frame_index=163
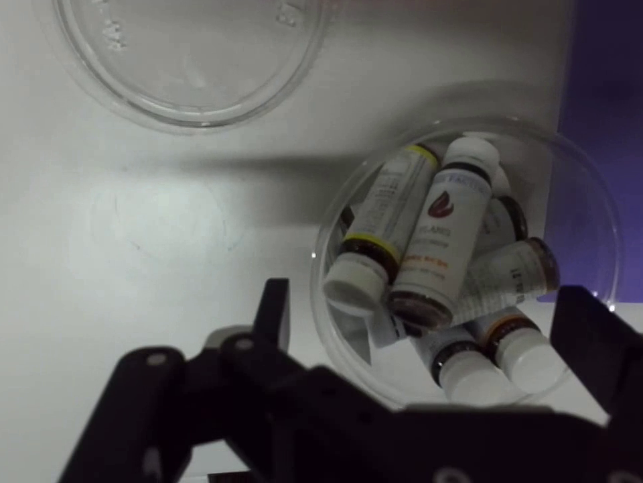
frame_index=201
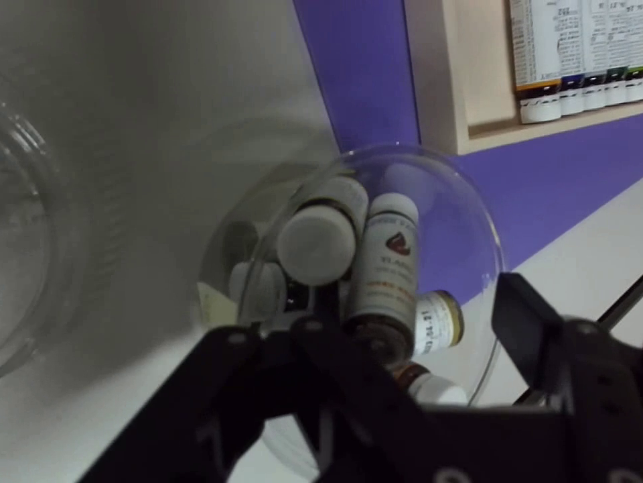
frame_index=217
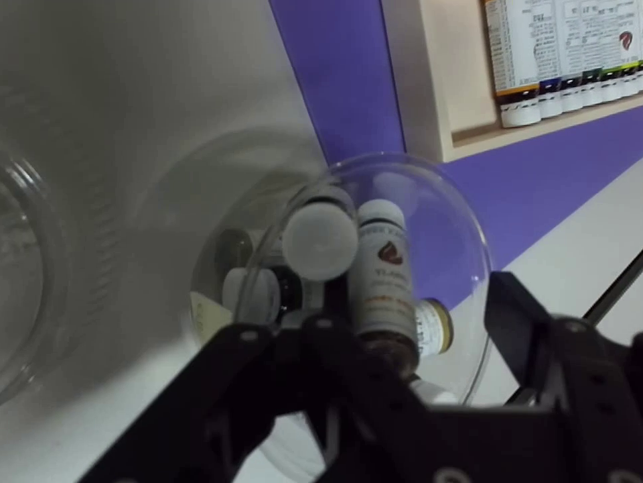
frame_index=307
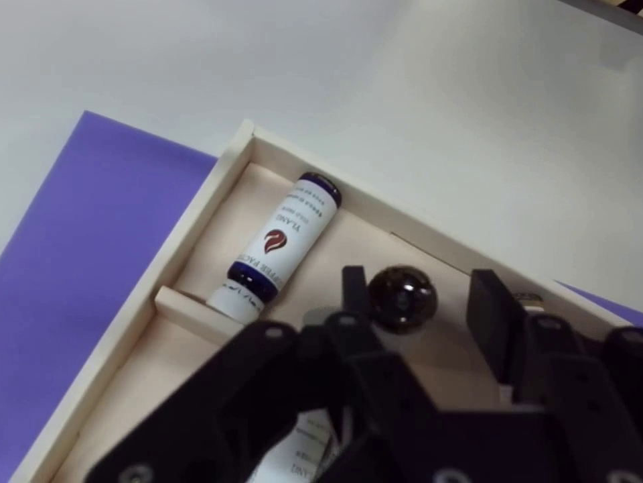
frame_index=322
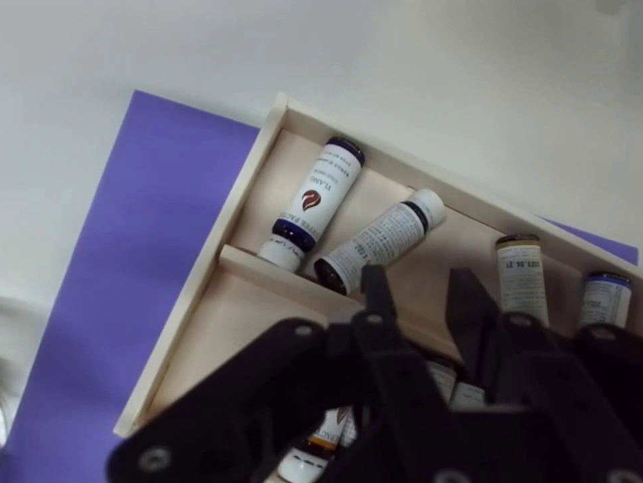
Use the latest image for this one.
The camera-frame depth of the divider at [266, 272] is 24.0 cm.
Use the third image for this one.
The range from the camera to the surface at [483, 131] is 29.3 cm.
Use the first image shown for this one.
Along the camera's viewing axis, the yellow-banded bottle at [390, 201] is 19.1 cm out.
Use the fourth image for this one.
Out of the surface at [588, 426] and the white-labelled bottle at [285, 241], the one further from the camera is the white-labelled bottle at [285, 241].
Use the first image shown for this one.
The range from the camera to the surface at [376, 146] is 23.8 cm.
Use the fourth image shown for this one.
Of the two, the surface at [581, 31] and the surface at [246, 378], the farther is the surface at [581, 31].
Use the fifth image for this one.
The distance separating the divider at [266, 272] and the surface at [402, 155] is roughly 10.0 cm.
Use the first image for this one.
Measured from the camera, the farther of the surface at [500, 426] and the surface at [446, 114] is the surface at [446, 114].
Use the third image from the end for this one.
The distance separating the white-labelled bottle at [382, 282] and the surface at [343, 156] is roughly 9.4 cm.
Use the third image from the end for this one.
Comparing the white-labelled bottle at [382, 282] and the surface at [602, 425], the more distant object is the white-labelled bottle at [382, 282].
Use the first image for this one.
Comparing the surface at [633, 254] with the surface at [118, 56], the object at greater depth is the surface at [633, 254].
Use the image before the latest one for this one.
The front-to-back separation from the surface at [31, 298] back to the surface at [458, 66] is 10.5 cm.
